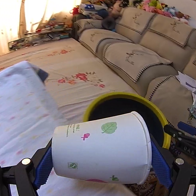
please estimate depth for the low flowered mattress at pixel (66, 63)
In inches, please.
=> ~54.8 in.
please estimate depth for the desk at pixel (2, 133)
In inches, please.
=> ~7.0 in.
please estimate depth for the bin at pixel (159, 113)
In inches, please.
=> ~12.6 in.
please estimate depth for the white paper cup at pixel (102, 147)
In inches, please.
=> ~3.5 in.
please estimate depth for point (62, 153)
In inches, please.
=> ~3.6 in.
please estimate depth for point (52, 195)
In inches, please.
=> ~4.9 in.
